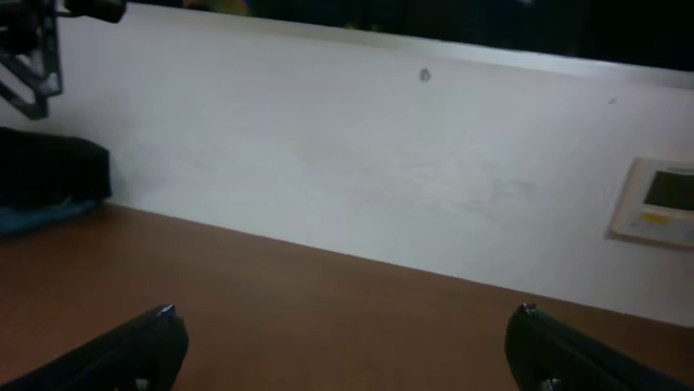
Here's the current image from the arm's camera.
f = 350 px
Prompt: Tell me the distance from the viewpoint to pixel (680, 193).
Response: about 21.1 in

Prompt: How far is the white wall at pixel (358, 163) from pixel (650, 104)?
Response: about 17.8 in

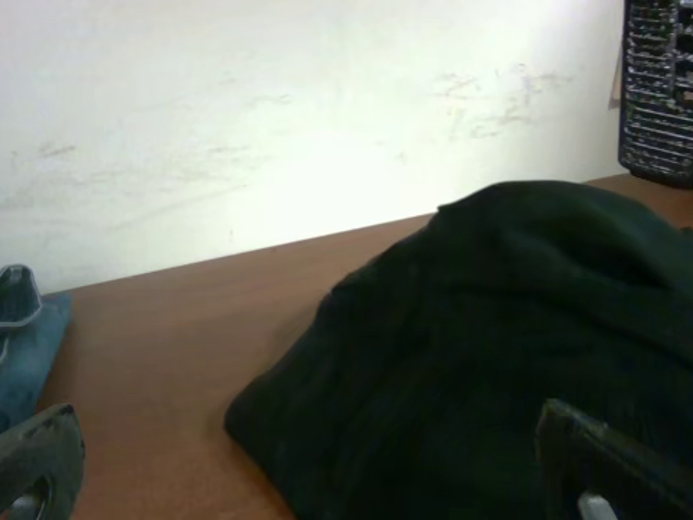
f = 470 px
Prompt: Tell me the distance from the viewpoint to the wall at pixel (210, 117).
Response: about 22.2 in

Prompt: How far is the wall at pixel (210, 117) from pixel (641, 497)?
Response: about 22.6 in

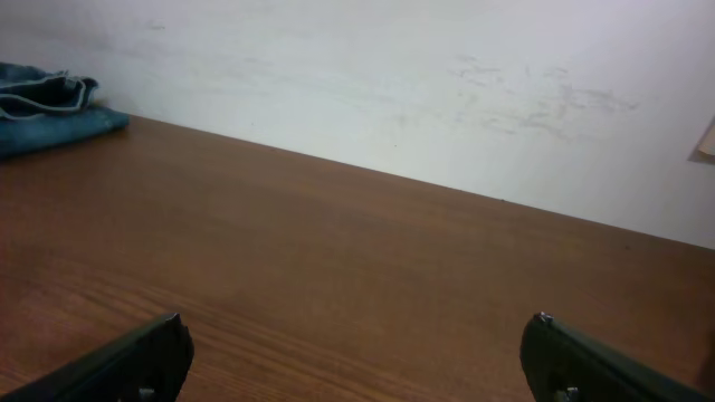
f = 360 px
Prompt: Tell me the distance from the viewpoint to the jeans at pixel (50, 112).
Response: about 20.8 in

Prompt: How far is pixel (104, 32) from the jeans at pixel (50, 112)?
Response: about 8.5 in

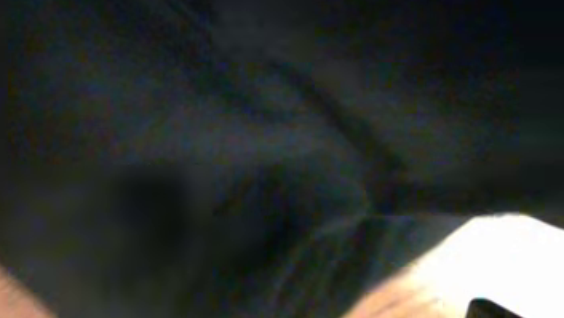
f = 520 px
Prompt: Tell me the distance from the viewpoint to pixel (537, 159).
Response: about 8.7 in

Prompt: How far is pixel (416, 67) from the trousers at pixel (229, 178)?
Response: about 3.1 in

